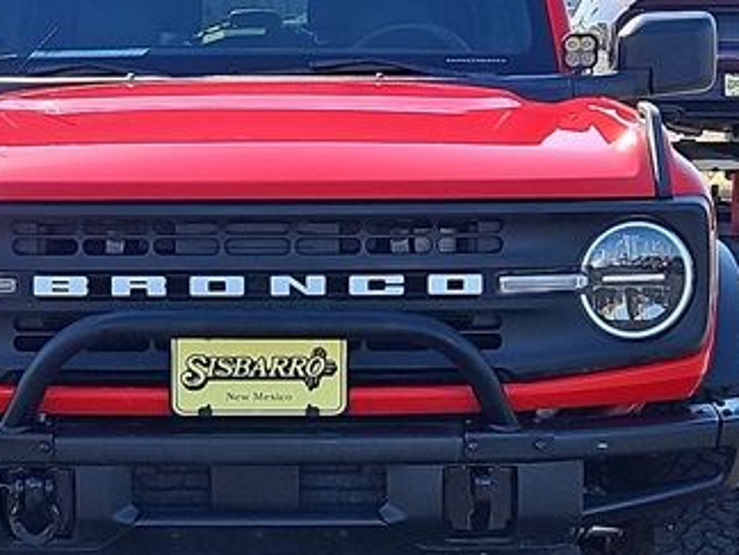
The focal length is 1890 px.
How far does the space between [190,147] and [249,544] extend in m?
0.80

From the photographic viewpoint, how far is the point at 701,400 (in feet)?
12.3

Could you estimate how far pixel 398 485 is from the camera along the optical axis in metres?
3.50

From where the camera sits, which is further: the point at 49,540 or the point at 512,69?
the point at 512,69

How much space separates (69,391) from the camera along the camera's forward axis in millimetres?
3522

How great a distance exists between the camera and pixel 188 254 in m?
3.54

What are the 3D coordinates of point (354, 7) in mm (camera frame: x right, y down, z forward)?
(-40, -708, 5013)

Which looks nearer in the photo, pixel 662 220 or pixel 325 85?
pixel 662 220

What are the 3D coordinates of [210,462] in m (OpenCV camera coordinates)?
(-0.29, 0.34, 3.43)

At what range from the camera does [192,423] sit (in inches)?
138

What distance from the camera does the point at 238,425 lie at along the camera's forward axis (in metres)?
3.50

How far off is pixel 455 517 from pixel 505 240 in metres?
0.53

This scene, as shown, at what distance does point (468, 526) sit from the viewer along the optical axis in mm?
3540

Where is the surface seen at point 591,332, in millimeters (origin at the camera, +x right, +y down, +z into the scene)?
(418, 104, 3609)

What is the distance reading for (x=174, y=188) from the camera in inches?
140

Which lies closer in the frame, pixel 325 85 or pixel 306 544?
pixel 306 544

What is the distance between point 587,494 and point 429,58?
1588 mm

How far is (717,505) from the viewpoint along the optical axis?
3.91 m

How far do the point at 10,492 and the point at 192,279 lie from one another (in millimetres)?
520

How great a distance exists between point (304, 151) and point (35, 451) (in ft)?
2.62

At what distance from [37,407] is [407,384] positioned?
691 millimetres
